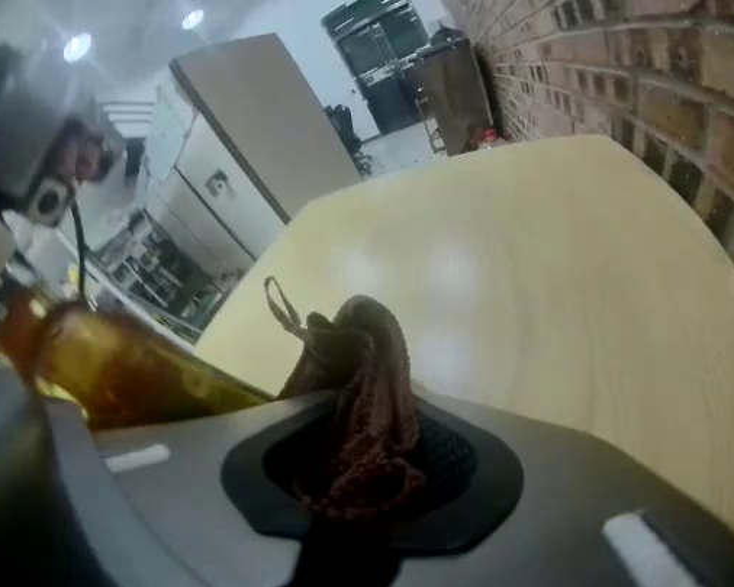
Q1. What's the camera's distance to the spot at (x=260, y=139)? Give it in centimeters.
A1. 119.9 centimeters

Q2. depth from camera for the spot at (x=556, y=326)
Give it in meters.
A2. 0.105 meters

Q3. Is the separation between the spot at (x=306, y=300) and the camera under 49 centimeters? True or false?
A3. true

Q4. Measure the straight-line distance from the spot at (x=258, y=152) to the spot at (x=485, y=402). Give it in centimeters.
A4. 168.9 centimeters

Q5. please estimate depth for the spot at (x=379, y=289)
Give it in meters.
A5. 0.197 meters

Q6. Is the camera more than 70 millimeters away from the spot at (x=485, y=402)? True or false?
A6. true

